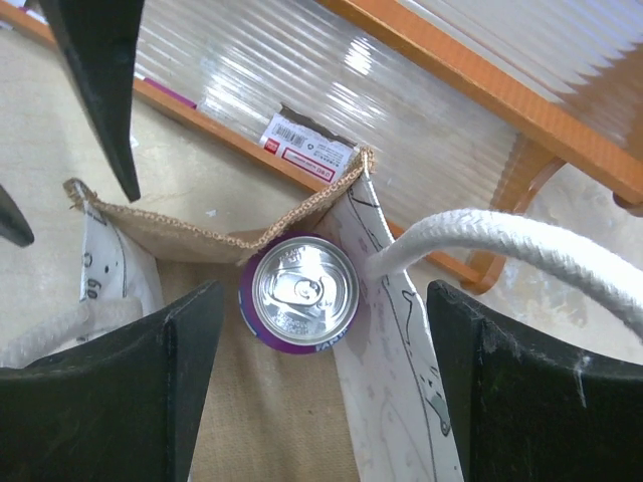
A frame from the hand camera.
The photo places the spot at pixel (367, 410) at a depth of 26.3 centimetres.
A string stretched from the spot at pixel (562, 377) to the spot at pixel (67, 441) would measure 8.1 centimetres.
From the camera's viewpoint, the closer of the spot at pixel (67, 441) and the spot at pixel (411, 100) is the spot at pixel (67, 441).
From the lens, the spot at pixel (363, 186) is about 17.2 centimetres away.
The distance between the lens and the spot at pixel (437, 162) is 35.6 centimetres.
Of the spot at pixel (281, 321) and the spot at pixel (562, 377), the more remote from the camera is the spot at pixel (281, 321).
